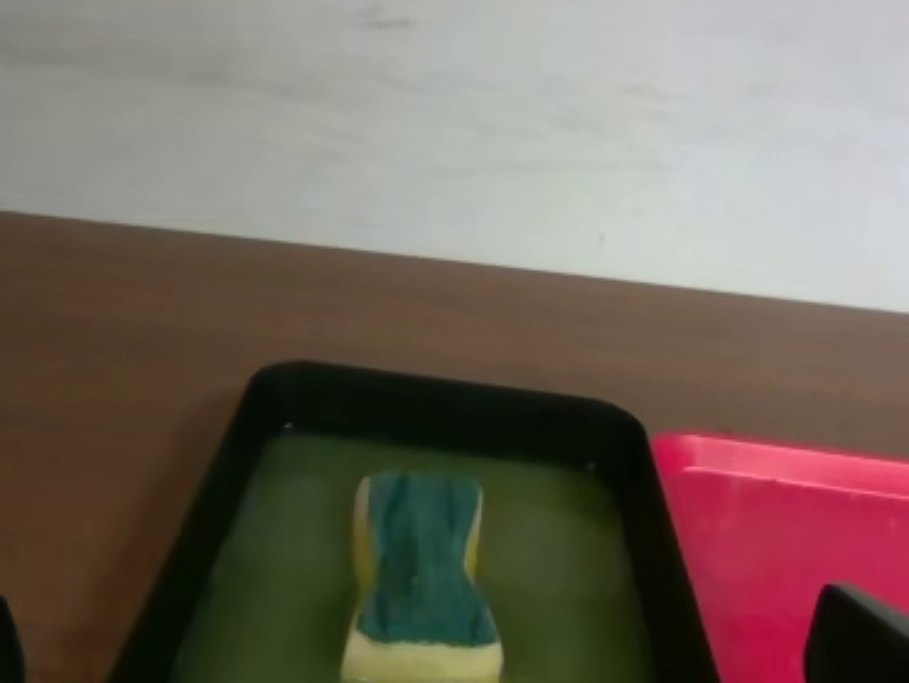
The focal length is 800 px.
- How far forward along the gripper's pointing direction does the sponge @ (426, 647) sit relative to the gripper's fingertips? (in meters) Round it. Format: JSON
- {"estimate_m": 0.12}
